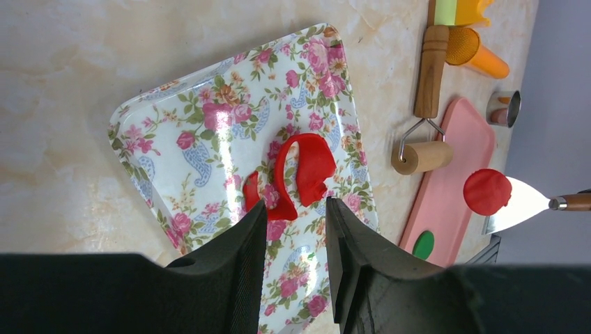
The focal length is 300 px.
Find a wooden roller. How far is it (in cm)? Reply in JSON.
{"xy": [427, 156], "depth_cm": 38.8}
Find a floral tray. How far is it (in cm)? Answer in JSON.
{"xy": [200, 132], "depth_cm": 23.2}
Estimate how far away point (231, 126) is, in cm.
24.6
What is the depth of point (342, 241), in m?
0.093
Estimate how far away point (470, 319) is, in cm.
3.1
